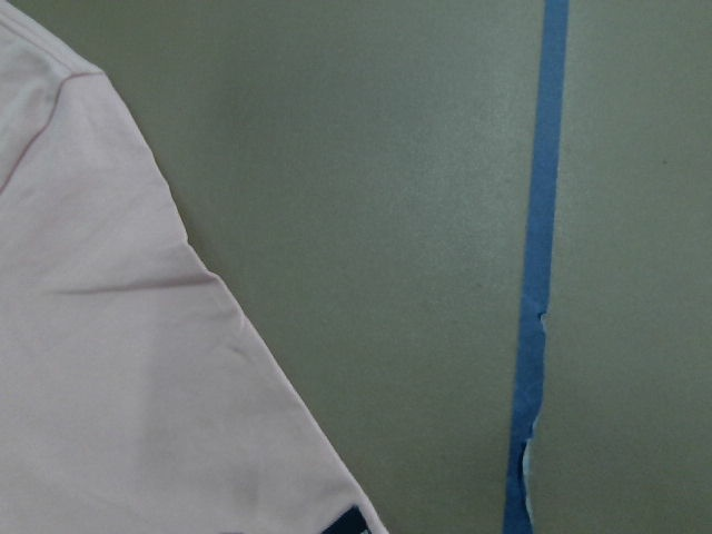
| depth to the point at column 402, row 284 | 8 inches |
| the point at column 8, row 29 distance to camera | 9 inches |
| the point at column 549, row 88–the point at column 205, row 217 distance | 6 inches |
| Euclidean the point at column 402, row 284–the point at column 48, row 89 | 7 inches |
